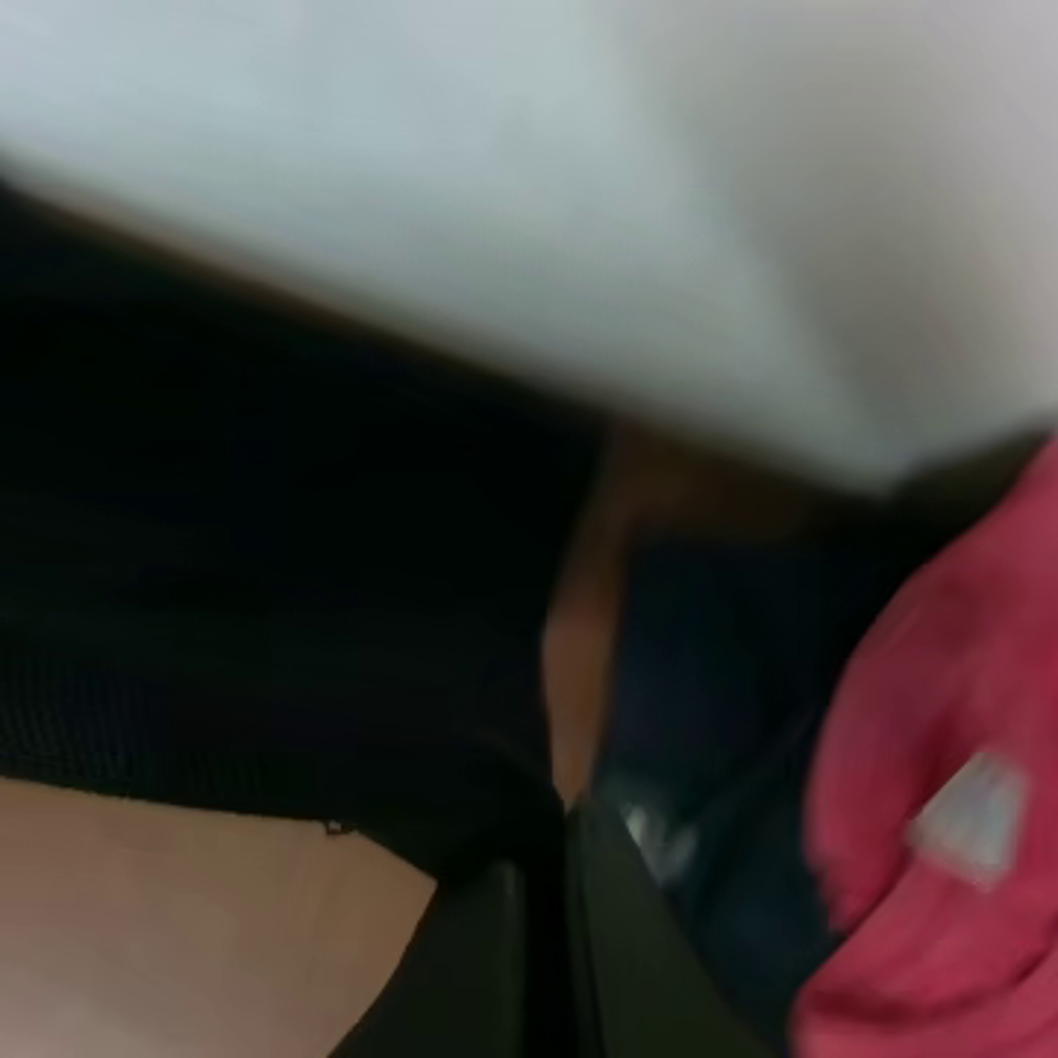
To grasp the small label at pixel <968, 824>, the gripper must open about 2.7 cm.
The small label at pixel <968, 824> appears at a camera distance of 29.4 cm.
